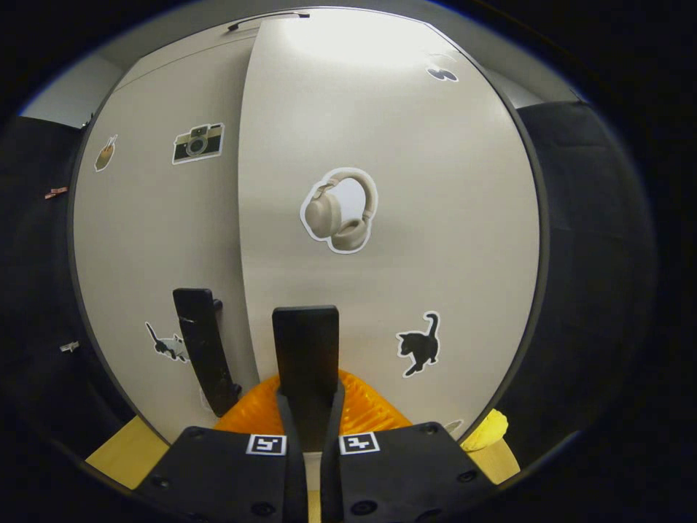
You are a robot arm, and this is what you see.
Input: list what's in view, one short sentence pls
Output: A pale panelled front with several stickers, a black handle-like bar, black gripper parts with orange fingers and printed markers, dark curtains and something yellow at the lower right.
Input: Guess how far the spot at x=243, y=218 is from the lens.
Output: 11.9 cm.
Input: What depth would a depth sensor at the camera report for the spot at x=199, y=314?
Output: 13.1 cm.
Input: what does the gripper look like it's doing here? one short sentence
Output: It seems to be approaching a pale cabinet-like front, possibly to open its door.
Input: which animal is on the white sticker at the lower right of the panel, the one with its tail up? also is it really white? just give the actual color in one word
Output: Black
